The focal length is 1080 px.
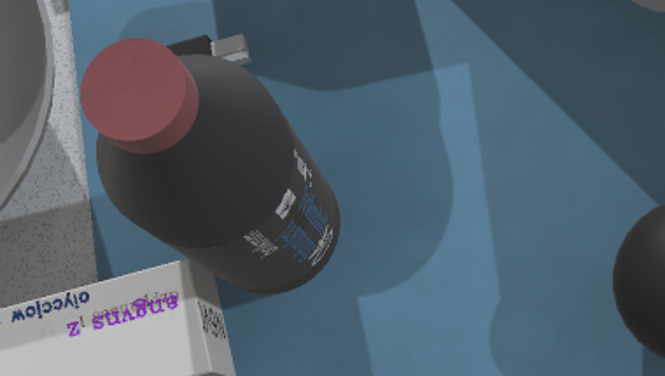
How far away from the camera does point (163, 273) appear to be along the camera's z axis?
0.436 metres

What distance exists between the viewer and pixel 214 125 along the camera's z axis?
325 mm

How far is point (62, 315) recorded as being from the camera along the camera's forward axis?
17.25 inches

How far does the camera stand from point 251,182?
13.47 inches

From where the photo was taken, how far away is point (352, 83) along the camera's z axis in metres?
0.486

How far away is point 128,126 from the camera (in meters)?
0.301

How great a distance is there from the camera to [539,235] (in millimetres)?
457

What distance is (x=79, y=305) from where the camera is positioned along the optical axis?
0.438 meters

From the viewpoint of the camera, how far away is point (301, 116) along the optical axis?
1.595 ft
